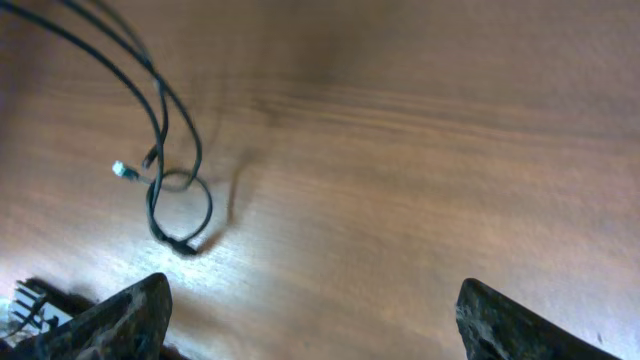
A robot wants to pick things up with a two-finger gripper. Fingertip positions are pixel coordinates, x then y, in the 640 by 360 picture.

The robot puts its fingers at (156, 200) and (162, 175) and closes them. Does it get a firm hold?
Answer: No

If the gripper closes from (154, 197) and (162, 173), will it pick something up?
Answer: No

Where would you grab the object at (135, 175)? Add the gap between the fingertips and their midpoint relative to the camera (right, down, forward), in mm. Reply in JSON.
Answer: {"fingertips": [[133, 186], [140, 161]], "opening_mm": 36, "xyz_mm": [-252, -6, 450]}

